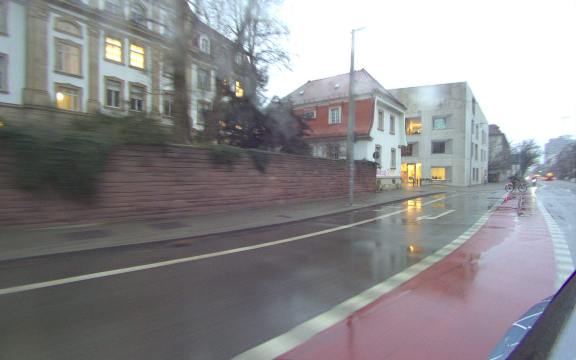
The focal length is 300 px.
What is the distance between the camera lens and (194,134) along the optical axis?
1744 centimetres

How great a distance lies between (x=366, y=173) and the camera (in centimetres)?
2184

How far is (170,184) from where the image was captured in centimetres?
1002

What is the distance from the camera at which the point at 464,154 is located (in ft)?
130

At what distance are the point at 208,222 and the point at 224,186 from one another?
261 centimetres

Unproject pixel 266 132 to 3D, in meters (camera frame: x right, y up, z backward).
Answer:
(-0.98, 2.35, -16.43)

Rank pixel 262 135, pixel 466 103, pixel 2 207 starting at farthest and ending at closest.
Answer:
pixel 466 103, pixel 262 135, pixel 2 207

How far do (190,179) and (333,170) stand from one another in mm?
9911

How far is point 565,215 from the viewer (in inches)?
444

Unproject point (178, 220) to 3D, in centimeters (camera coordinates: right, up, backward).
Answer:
(-334, -133, -945)

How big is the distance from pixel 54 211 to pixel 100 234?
6.17 ft

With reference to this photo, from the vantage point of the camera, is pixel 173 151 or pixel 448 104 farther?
pixel 448 104

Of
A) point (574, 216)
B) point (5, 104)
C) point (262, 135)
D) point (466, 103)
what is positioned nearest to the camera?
point (574, 216)

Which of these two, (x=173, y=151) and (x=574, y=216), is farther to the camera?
(x=574, y=216)

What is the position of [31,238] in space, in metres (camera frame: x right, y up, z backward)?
(-5.60, -1.32, -6.60)

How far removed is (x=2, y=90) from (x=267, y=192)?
24192 millimetres

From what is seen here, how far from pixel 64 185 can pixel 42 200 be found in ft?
2.02

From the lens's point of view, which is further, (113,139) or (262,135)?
(262,135)

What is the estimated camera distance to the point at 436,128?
4183 cm

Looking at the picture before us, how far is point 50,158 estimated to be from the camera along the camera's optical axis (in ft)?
25.2

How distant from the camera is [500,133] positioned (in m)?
69.6

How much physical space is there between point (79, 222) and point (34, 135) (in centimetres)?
245

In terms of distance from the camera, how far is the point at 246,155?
12.5 meters
